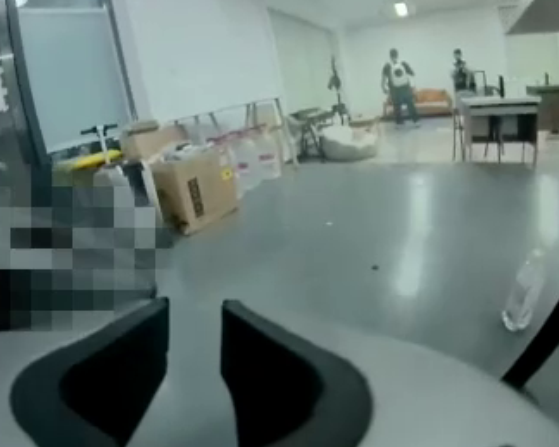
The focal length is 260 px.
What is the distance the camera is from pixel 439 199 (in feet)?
5.292

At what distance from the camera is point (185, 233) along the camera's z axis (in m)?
1.601

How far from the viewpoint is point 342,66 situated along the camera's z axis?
19.757 feet

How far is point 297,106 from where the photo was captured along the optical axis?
4.454m

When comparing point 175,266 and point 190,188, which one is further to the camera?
point 190,188

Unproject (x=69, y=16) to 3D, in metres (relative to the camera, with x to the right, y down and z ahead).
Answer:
(-1.722, -1.780, 1.284)

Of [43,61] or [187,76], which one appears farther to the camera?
[187,76]

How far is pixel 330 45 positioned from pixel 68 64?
6.240 metres

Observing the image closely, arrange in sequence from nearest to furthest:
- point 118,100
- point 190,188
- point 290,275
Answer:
point 290,275 < point 190,188 < point 118,100

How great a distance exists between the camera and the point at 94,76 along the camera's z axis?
5.397 ft

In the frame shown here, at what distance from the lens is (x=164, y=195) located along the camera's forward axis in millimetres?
1587

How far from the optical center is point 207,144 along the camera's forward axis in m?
1.737

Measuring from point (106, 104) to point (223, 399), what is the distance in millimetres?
2388

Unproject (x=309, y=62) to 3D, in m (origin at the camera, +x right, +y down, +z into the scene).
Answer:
(0.774, -3.203, 4.787)

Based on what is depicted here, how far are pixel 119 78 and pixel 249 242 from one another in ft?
6.513

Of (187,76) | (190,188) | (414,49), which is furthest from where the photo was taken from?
(414,49)

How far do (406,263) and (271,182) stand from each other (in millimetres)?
1644

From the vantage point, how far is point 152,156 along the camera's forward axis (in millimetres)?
1647

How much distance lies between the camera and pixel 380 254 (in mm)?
1201

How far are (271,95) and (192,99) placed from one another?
1538mm

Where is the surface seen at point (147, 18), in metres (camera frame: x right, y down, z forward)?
(-1.102, -1.862, 1.667)

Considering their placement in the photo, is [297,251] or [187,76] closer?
[297,251]

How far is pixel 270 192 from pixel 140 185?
1185mm
